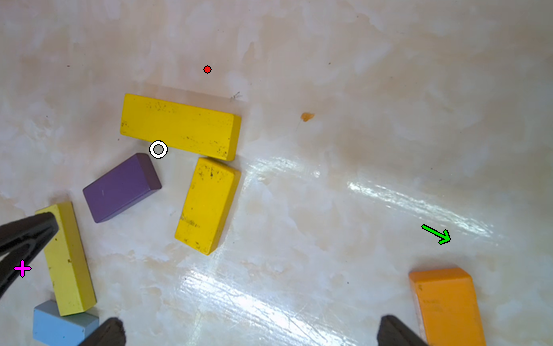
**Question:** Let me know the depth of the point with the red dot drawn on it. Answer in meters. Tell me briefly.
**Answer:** Approximately 0.200 m.

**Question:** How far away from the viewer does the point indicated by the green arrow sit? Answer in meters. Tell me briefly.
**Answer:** About 0.176 m.

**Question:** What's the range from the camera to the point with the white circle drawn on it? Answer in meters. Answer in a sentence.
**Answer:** It's about 0.207 m away.

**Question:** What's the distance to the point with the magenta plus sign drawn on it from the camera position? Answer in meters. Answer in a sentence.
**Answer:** The depth is 0.100 m.

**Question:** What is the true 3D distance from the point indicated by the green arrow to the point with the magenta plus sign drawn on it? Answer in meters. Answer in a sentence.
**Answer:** That's roughly 0.224 m.

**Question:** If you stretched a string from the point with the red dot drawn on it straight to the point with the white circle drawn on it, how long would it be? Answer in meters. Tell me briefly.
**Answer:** Approximately 0.070 m.

